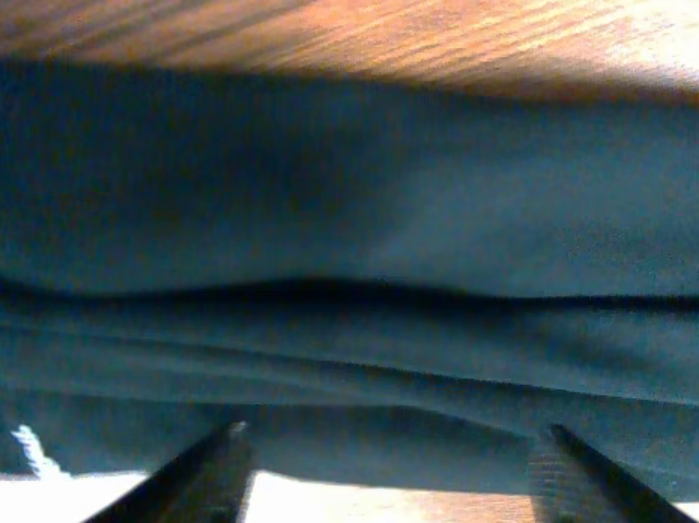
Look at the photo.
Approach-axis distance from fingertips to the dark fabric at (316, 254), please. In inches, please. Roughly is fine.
2 inches
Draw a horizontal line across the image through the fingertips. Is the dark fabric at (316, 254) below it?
no
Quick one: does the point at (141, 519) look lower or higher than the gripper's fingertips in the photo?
lower
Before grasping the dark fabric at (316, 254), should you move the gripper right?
no
